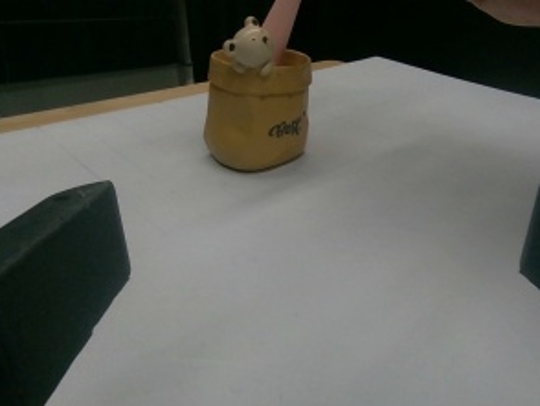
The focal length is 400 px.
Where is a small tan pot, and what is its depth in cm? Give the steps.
Location: (258, 105)
Opposite edges: (208, 106), (305, 113)
Apparent size = sqrt((305 - 208)^2 + (113 - 106)^2) = 97 px
Actual size: about 7.2 cm
Depth = focal length * actual size / apparent size = 400 * 7.2 / 97 = 29.7 cm
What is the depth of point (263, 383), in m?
0.157
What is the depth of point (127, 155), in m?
0.316
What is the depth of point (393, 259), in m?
0.229
